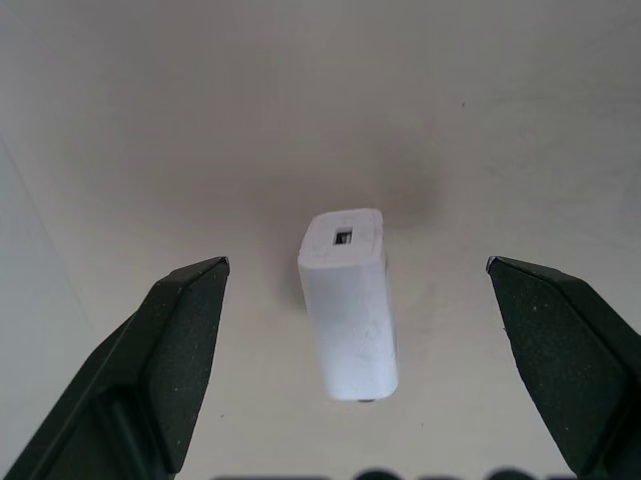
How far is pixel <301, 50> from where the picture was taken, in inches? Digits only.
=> 4.2
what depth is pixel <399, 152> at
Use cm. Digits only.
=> 11.4
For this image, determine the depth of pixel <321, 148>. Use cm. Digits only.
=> 11.7
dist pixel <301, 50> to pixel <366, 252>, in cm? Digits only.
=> 5.7
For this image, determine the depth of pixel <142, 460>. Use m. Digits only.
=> 0.062
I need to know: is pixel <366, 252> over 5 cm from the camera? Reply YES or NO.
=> YES
